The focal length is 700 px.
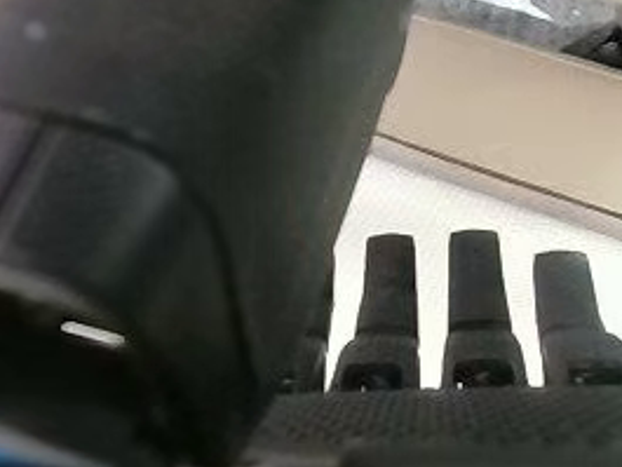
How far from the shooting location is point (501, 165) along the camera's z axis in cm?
39.6

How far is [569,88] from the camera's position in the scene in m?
0.383

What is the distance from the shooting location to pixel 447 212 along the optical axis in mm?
369

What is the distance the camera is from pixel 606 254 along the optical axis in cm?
34.3

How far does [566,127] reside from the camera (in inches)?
15.11

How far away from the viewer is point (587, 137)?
14.97 inches
